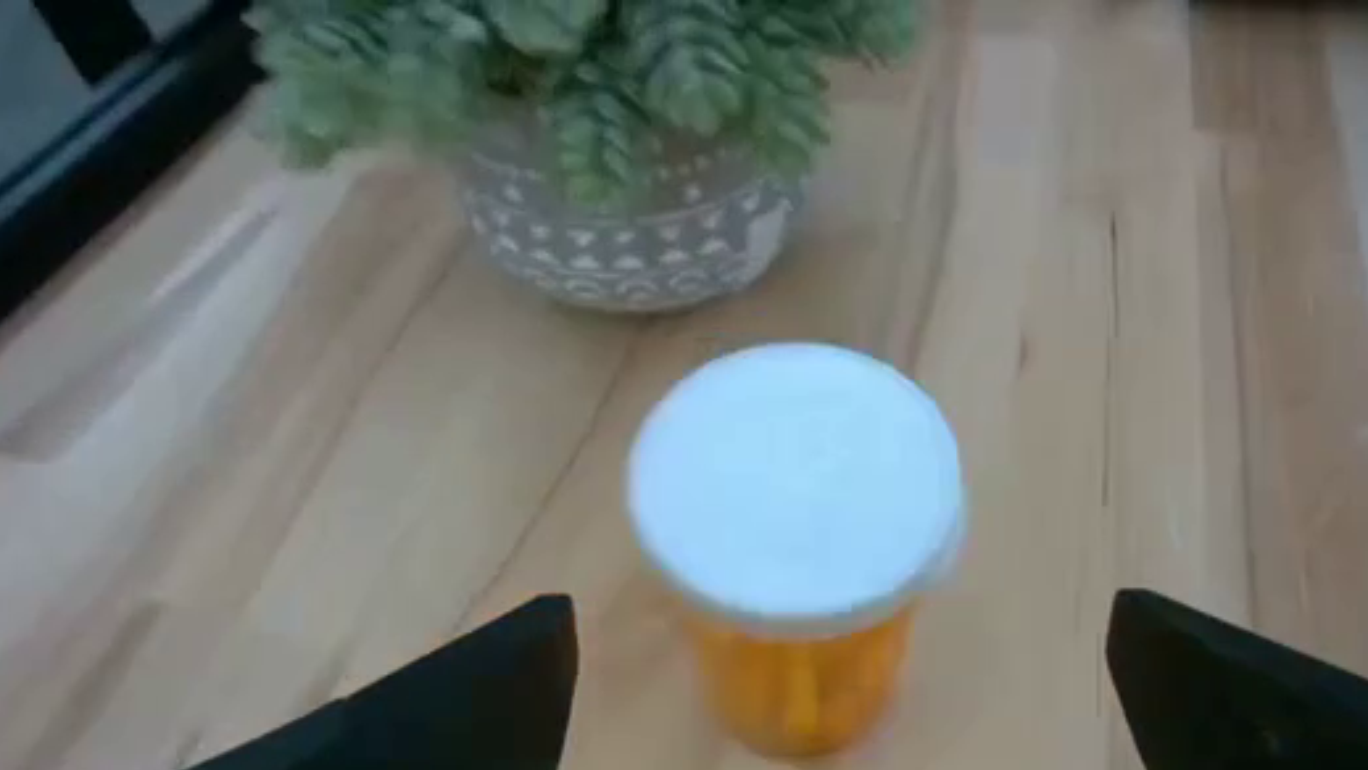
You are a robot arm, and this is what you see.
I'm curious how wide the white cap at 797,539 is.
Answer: ~1.7 inches.
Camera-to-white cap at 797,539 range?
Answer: ~4.3 inches.
